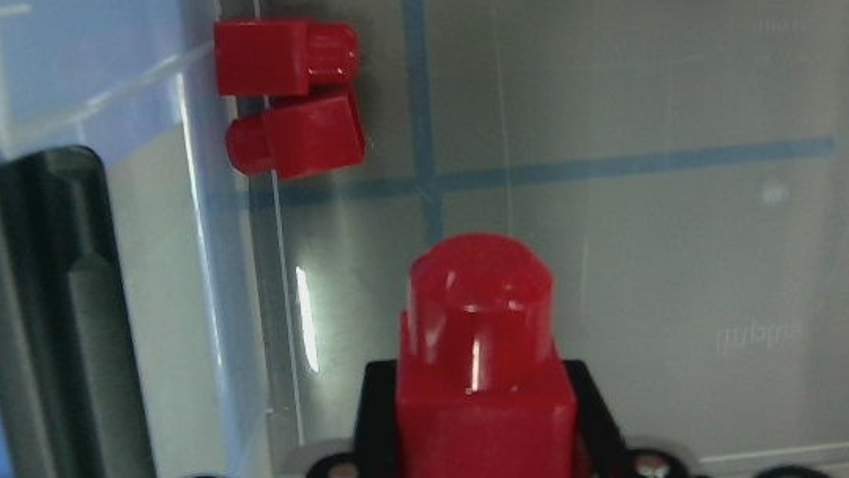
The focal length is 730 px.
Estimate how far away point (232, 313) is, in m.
0.328
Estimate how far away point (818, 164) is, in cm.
36.9
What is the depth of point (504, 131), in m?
0.353
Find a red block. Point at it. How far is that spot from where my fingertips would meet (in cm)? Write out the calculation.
Where the fingertips would meet: at (475, 405), depth: about 16.0 cm
Red block: at (485, 399), depth: about 13.5 cm
Ahead = object depth - fingertip depth = 13.5 - 16.0 = -2.5 cm
Right of the fingertips: about 0.0 cm
Down from the fingertips: about -1.0 cm
Straight-line distance = sqrt(ahead^2 + right^2 + down^2) = sqrt((-2.5)^2 + 0.0^2 + (-1.0)^2) = 2.7 cm
